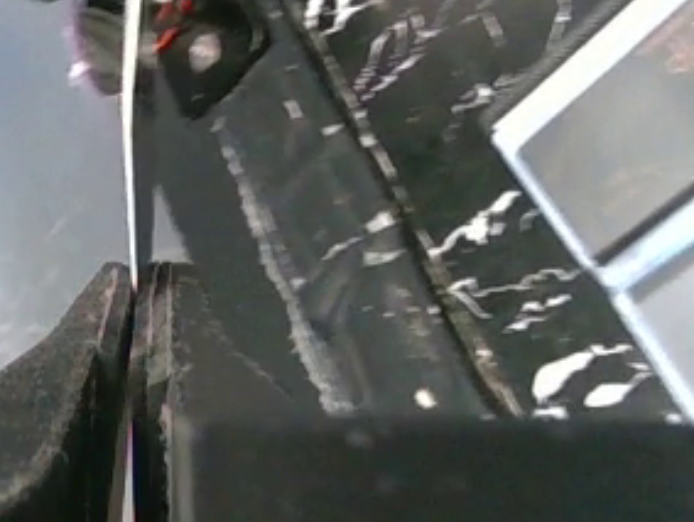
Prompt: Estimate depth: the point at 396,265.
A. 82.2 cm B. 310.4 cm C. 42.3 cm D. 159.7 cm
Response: C. 42.3 cm

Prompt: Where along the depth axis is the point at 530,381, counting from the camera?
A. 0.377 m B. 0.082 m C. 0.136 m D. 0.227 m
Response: A. 0.377 m

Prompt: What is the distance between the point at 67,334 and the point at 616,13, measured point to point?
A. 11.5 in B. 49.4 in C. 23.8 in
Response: A. 11.5 in

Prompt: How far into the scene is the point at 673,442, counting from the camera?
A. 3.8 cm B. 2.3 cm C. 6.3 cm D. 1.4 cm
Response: A. 3.8 cm

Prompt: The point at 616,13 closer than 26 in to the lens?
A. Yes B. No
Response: A. Yes

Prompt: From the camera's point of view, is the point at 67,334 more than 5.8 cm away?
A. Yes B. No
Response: A. Yes

